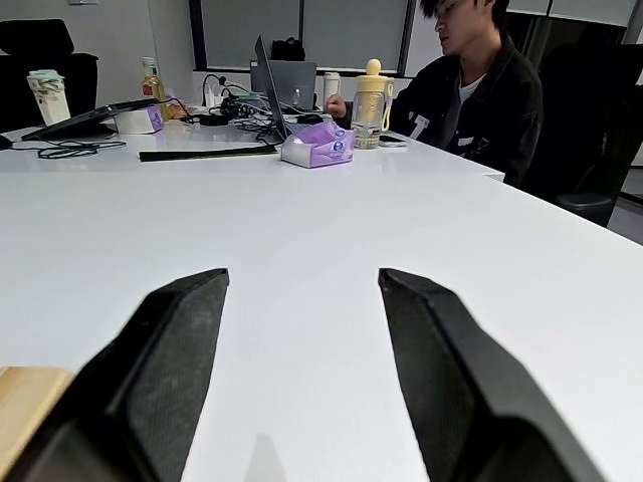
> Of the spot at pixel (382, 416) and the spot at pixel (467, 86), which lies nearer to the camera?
The spot at pixel (382, 416)
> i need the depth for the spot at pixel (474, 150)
0.900 metres
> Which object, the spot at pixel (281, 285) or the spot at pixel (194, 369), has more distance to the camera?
The spot at pixel (281, 285)
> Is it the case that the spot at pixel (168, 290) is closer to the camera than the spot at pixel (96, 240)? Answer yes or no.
Yes
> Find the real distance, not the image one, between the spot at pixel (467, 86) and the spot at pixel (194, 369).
1.087 metres
